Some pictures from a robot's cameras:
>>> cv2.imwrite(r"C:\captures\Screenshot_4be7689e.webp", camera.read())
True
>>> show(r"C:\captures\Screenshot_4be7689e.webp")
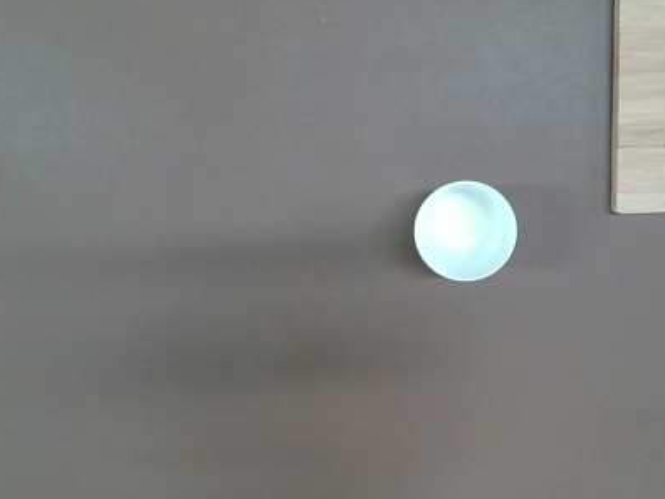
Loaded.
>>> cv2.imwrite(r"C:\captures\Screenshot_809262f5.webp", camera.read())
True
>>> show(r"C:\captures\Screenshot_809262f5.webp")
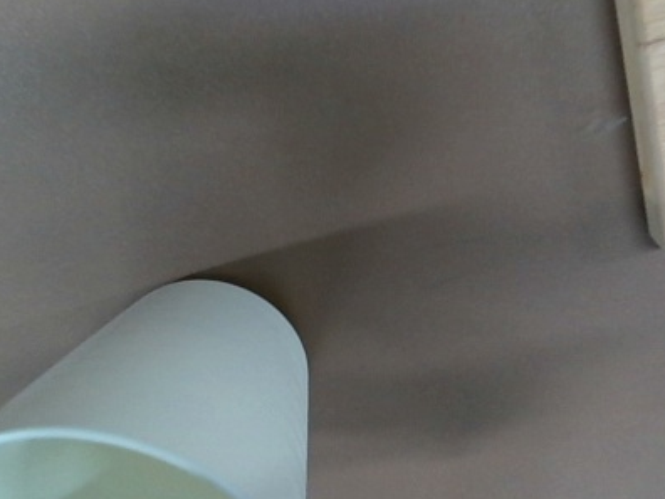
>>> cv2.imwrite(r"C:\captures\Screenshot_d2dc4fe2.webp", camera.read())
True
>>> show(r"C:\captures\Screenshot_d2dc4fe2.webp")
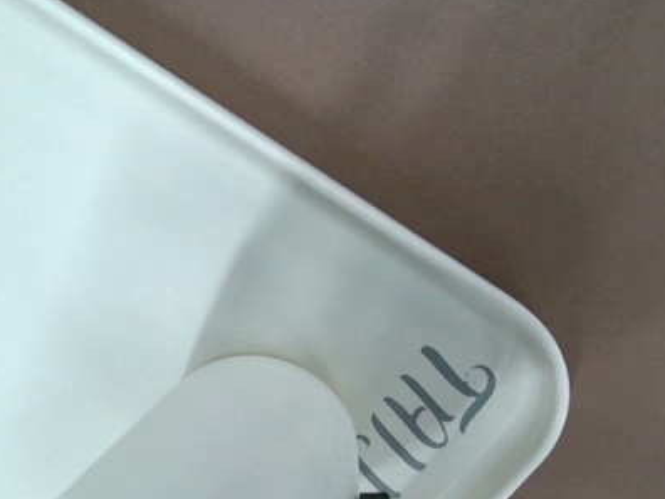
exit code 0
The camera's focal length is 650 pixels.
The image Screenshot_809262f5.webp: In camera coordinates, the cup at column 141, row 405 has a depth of 12 cm.
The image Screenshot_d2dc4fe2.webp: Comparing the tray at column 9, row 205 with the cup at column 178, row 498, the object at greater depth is the tray.
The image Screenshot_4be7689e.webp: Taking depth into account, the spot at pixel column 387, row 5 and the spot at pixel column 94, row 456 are 50 cm apart.
